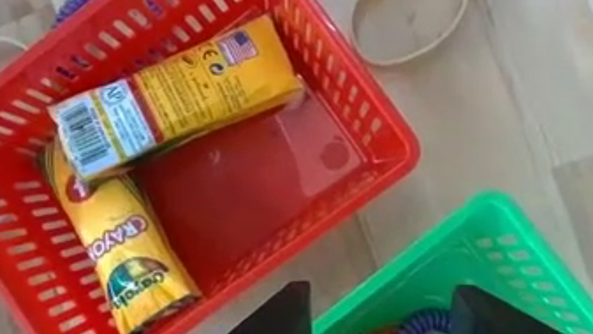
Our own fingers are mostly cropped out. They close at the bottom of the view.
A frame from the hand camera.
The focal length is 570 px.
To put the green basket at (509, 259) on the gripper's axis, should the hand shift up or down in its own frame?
down
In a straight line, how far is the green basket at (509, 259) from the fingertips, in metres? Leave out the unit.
0.120
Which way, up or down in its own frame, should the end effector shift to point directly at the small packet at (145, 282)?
down
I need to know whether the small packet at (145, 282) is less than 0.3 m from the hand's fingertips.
yep
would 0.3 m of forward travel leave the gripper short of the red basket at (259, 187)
nope
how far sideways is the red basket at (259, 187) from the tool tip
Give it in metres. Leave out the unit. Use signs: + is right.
-0.040
